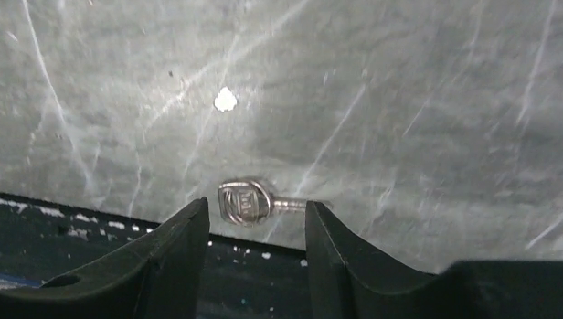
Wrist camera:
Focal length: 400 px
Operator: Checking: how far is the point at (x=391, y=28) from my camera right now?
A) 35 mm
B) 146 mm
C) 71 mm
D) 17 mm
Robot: B
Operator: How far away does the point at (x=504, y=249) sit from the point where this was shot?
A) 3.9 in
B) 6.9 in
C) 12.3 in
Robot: B
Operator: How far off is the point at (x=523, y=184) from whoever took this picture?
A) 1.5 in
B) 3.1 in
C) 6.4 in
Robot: C
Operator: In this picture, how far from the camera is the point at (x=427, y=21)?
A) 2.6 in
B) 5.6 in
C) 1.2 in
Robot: B
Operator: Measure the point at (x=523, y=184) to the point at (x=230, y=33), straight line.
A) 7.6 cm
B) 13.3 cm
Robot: B
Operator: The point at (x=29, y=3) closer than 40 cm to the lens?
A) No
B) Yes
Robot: B
